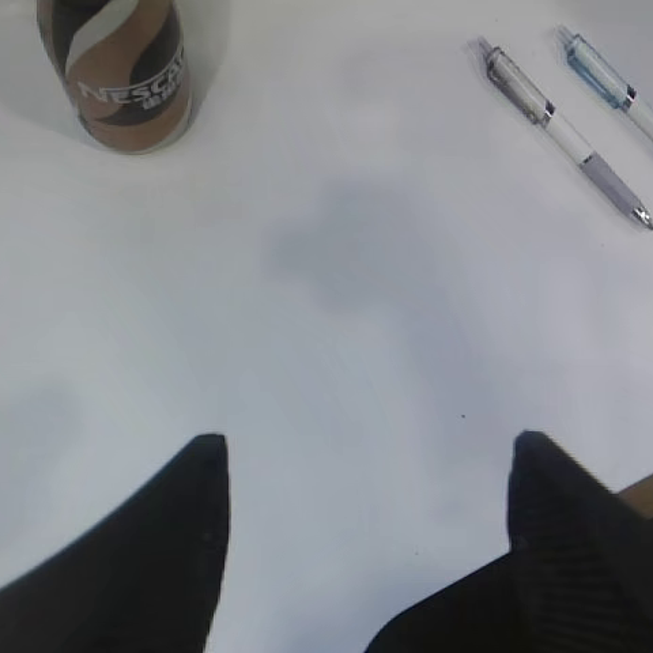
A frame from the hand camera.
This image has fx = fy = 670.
### Going 20 inches along the direction the fingers point: short of the bottle still?
nope

### the move, not forward, that aims the claw at the bottle? Don't use digits.
left: four inches and up: three inches

